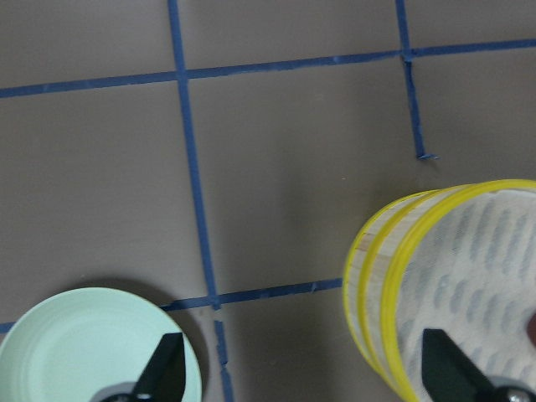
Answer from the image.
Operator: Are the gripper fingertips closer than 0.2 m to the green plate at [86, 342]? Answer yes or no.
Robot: No
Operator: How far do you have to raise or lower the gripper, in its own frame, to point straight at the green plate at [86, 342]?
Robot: Down: 0.122 m
